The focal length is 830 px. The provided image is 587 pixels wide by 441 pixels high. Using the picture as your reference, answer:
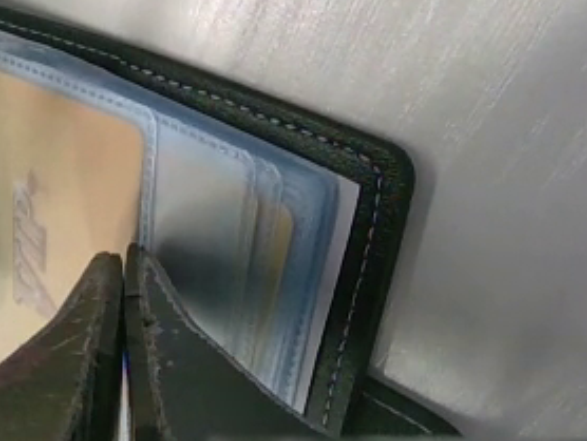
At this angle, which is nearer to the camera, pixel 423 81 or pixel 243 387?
pixel 243 387

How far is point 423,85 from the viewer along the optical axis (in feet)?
0.384

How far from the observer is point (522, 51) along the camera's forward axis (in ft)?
0.356

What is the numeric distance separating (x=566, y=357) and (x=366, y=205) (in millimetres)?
33

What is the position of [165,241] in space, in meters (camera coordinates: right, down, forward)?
(-0.023, 0.004, 0.146)

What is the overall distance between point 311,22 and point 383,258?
1.43 inches

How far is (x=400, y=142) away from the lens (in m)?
0.122

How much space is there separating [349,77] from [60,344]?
2.25 inches

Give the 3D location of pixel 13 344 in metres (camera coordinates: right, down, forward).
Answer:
(-0.061, 0.028, 0.177)

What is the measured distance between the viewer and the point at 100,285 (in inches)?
4.77

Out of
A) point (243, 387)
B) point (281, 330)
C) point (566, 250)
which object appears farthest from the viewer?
point (281, 330)

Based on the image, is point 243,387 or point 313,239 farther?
point 313,239

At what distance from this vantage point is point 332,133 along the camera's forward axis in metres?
0.125

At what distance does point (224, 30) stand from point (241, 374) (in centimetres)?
6.2

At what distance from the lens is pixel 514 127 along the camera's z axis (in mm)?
113

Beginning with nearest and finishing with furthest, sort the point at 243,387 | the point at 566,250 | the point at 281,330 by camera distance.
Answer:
the point at 243,387
the point at 566,250
the point at 281,330

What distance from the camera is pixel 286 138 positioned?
0.423ft

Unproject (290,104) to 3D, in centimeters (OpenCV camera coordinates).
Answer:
(-0.1, -1.8, 13.0)

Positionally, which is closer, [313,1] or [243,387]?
[243,387]

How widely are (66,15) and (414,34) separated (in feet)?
0.234

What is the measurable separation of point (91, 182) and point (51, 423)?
8.0 centimetres

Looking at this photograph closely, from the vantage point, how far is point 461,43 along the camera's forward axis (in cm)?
11.2

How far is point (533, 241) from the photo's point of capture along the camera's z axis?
117mm
